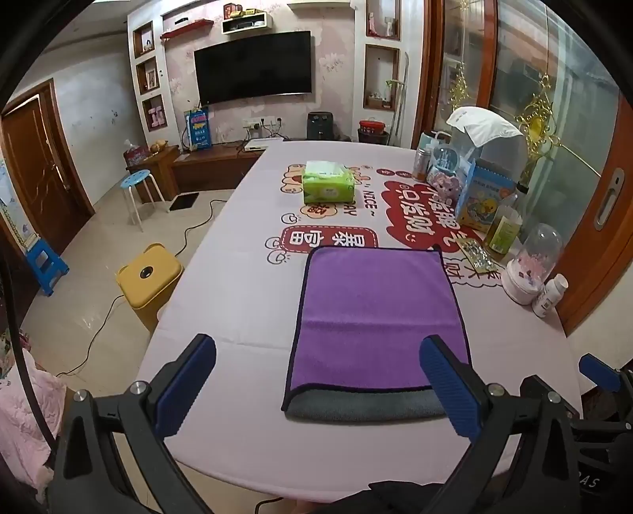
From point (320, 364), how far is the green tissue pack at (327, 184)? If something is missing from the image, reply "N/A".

43.5 cm

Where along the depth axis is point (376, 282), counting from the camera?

44.5 cm

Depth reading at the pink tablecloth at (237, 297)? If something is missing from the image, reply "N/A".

42.8 cm

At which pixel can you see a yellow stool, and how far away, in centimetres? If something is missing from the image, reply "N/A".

(148, 279), 85.0 cm

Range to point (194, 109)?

188.4 cm

